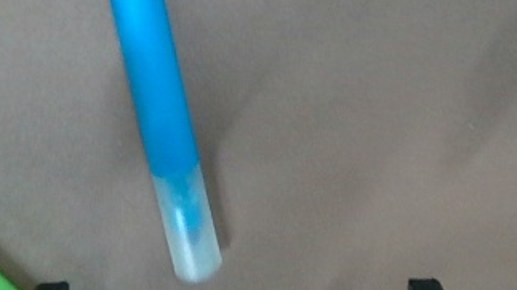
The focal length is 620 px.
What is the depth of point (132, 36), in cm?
17.3
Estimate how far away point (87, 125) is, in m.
0.191
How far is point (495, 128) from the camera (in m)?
0.206
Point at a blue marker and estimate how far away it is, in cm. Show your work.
Pixel: (146, 56)
Edges: (125, 66), (176, 55)
Apparent size = sqrt((176 - 125)^2 + (66 - 55)^2) = 52 px
Actual size ≈ 1.5 cm
Distance from the camera = focal length * actual size / apparent size = 620 * 1.5 / 52 = 17.9 cm
